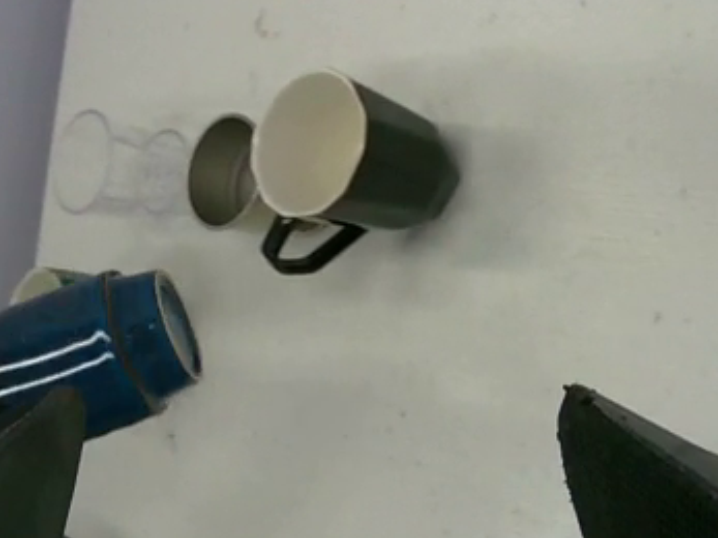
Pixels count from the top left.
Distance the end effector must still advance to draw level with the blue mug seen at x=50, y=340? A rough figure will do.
about 0.10 m
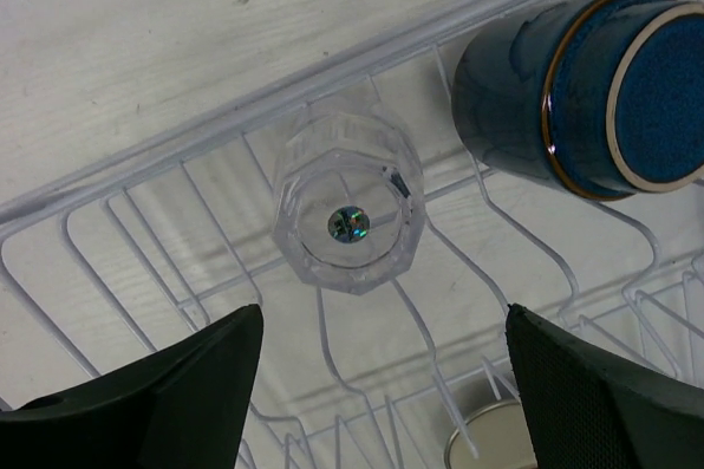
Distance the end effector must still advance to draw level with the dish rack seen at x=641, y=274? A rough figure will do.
about 0.08 m
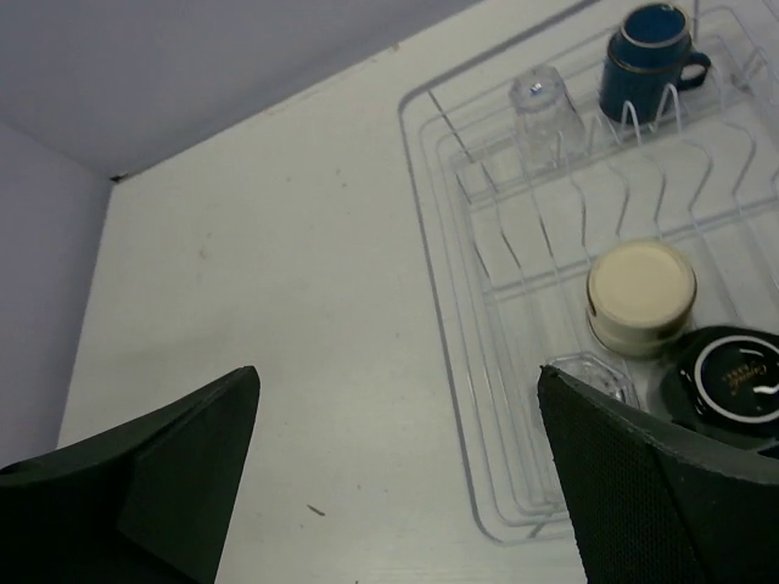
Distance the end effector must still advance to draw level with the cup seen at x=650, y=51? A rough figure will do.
about 0.31 m
